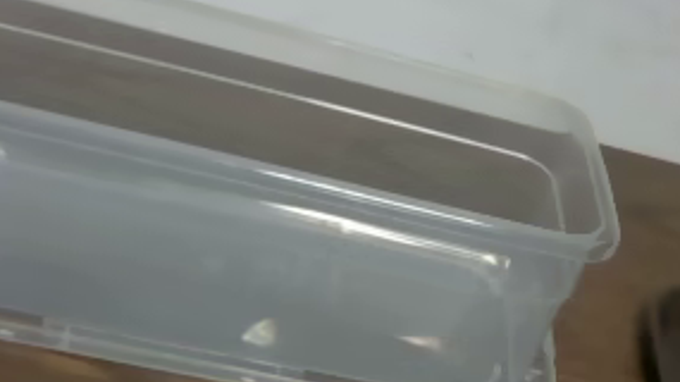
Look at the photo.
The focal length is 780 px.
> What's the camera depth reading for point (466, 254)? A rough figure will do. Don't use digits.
Twenty-eight centimetres.
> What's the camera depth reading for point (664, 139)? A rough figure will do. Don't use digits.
Sixty centimetres.
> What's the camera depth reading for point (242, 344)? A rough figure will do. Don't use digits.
Thirty-two centimetres.
